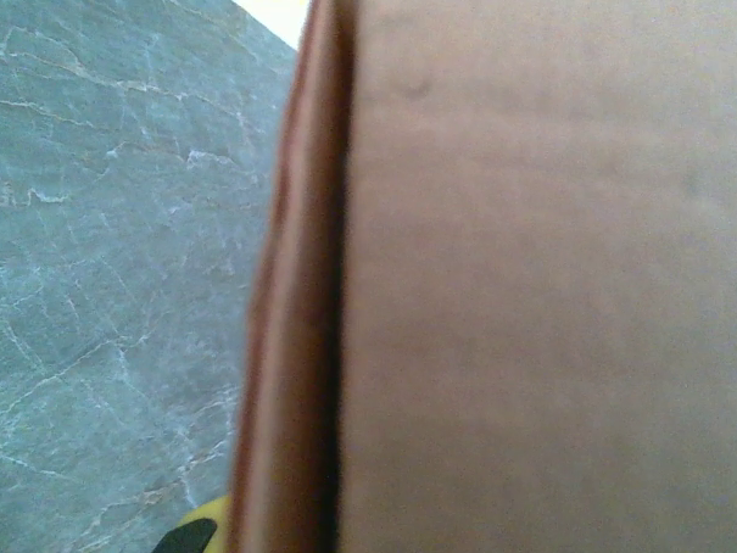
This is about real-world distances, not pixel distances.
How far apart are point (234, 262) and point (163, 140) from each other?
0.247 feet

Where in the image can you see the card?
(526, 292)

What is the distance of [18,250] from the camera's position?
0.18 meters

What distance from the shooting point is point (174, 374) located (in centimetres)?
21.8

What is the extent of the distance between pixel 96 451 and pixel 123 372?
0.03 metres

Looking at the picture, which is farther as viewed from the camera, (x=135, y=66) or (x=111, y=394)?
(x=135, y=66)

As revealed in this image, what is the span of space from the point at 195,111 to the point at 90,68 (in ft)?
0.21

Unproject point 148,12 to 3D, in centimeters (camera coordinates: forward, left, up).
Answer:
(27.6, 12.8, 15.4)

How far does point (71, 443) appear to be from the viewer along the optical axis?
0.17 metres

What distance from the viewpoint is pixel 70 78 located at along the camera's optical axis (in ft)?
0.72

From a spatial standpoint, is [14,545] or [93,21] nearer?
[14,545]

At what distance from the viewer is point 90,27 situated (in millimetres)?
237

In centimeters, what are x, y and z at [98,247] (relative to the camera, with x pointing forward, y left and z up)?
(20.4, 11.7, 1.2)

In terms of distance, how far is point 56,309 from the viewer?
0.18 metres

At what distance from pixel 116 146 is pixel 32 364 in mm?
112

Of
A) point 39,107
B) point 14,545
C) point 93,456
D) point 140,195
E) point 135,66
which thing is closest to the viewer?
point 14,545

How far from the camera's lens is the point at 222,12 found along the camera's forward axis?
342 millimetres

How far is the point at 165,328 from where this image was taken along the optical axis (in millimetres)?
221
